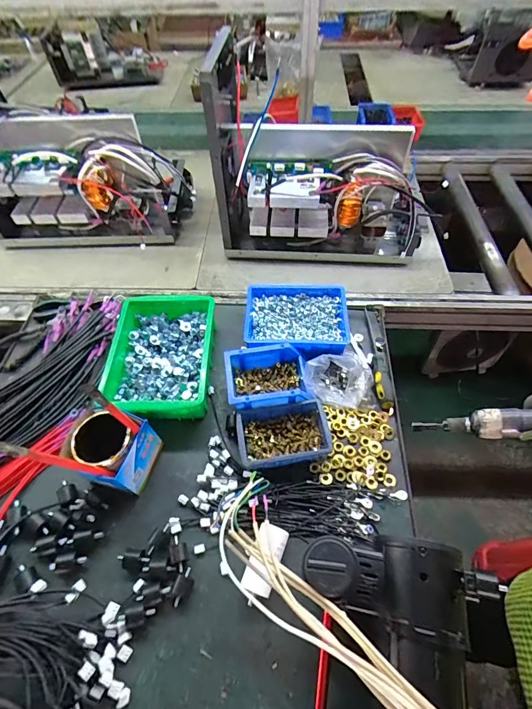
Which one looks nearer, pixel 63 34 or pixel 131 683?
pixel 131 683

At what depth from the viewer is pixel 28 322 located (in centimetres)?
77.7

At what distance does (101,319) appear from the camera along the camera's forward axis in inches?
29.95

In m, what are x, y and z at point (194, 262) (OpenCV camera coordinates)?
(-0.175, -0.224, 0.884)

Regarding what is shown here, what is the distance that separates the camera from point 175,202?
88.7 cm

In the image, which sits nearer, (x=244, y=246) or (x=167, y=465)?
(x=167, y=465)

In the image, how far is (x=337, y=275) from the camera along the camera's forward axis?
0.874 metres

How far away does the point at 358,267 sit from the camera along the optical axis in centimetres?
87.6

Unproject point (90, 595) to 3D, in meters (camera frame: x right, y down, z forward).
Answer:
(-0.238, 0.327, 0.490)

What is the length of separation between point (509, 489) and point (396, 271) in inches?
36.45

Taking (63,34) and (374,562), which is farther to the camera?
(63,34)

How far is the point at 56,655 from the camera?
42.9cm

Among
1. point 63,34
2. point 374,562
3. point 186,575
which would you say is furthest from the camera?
point 63,34

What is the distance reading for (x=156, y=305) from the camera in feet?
2.392

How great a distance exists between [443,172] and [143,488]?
1.247 meters

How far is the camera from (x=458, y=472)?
1276mm

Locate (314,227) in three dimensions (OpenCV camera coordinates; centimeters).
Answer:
(11.2, -29.5, 84.1)

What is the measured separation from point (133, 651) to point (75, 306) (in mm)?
612

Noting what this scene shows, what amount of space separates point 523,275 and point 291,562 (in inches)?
46.61

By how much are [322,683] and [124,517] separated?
340mm

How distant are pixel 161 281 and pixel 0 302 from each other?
0.366 metres

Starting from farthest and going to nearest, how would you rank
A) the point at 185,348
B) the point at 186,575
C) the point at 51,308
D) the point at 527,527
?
the point at 527,527 > the point at 51,308 > the point at 185,348 > the point at 186,575

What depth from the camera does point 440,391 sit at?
4.929ft
